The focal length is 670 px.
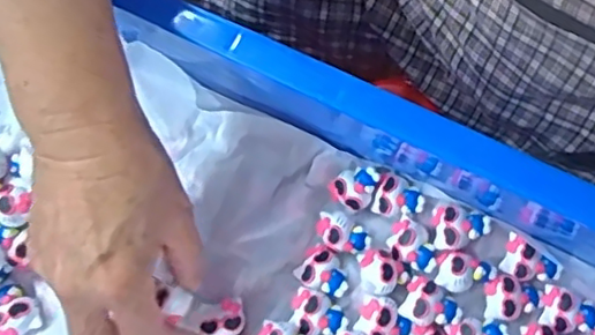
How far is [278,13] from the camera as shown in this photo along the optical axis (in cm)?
47.6

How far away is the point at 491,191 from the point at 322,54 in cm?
18.2

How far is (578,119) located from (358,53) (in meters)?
0.178

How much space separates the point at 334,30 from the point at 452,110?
0.103 meters

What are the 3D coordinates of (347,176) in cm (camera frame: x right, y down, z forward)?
(3.3, 0.5, 42.4)

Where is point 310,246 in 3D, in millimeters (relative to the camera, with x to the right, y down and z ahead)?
(11, 49, 435)

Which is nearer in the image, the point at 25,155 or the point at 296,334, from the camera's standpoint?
the point at 296,334

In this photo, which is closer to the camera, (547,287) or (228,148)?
(547,287)

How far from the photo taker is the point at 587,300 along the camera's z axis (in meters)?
0.384

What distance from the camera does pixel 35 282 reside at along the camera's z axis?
0.465m

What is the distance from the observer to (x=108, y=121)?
0.342m

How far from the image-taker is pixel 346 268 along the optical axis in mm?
424

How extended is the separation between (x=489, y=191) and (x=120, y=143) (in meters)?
0.207

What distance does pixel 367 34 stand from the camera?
0.474 metres

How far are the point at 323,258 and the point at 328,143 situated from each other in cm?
7.0

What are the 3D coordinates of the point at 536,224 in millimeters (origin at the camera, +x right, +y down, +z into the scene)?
(143, 35, 388)

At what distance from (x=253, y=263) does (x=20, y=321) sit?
0.467 feet

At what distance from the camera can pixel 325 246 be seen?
0.426 metres

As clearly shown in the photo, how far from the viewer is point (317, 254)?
42.5 cm

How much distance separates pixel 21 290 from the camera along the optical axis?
46.3cm

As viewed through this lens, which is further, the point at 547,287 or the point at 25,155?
the point at 25,155
